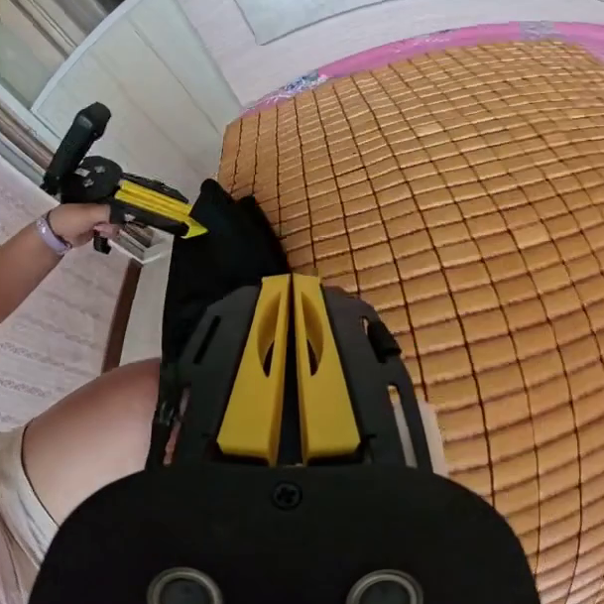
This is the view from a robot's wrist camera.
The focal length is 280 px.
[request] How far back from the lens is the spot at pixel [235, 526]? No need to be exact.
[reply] I'd estimate 4 centimeters.
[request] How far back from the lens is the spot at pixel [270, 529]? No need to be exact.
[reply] I'd estimate 4 centimeters.
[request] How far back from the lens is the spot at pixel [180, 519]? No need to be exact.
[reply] I'd estimate 4 centimeters.
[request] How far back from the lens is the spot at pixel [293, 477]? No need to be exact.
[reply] I'd estimate 5 centimeters.
